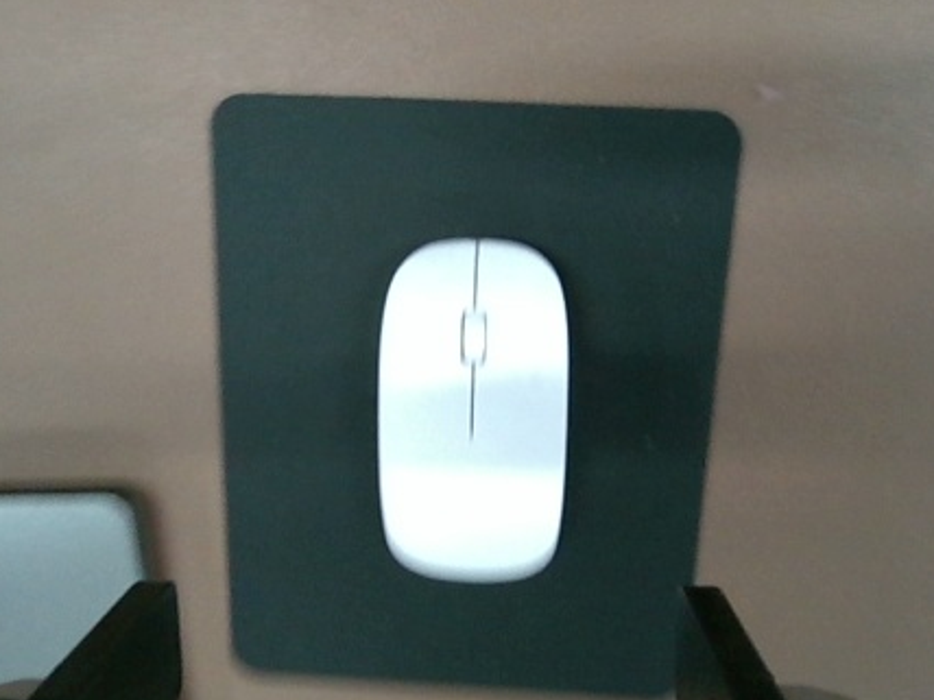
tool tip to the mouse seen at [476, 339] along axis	10 cm
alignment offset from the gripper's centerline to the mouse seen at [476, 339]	right 1 cm, up 4 cm
